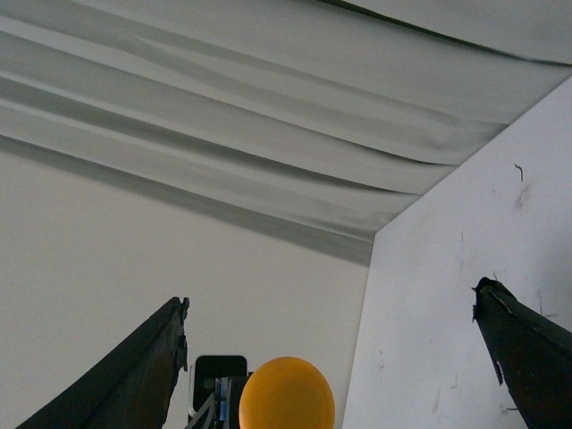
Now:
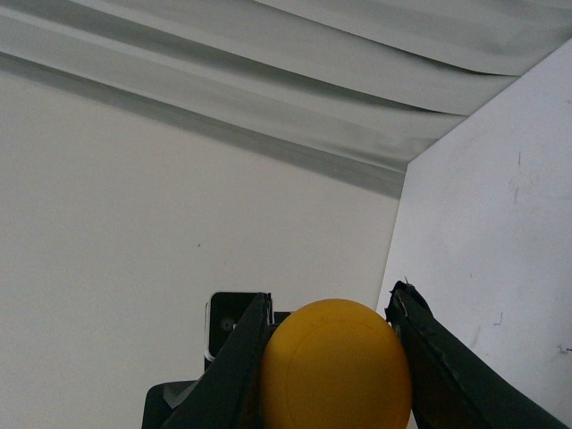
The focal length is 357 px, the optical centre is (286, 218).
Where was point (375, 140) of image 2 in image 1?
[345, 214]
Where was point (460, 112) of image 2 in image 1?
[415, 191]
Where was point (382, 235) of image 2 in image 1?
[355, 301]
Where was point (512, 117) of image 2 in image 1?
[455, 199]
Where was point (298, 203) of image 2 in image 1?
[275, 271]
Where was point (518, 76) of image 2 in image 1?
[457, 165]
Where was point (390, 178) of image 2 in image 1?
[359, 247]
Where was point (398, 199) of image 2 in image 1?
[367, 266]
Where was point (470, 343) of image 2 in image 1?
[433, 407]
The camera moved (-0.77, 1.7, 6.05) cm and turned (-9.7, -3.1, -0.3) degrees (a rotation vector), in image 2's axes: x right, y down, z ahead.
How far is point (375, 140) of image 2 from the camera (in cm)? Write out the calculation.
Same point in image 1: (345, 214)
Lens distortion: small
With the camera's turn undone = (345, 214) rotated by (9.7, 3.1, 0.3) degrees = (366, 153)
Shift in y = 153 - 140 = 13 px
Pixels from centre = 153 - 218 = -65 px
Depth = (focal length * move down - pixels from centre * move ahead) / shift = (357 * 1.7 - (-65) * 6.05) / 13 = (606.9 - (-393.25)) / 13 = 1000.15 / 13 = 76.9 cm
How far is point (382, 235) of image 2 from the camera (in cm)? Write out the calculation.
Same point in image 1: (355, 301)
Lens distortion: small
With the camera's turn undone = (355, 301) rotated by (9.7, 3.1, 0.3) degrees = (373, 240)
Shift in x = 373 - 382 = -9 px, too small to triangulate
Depth ~ 84.9 cm
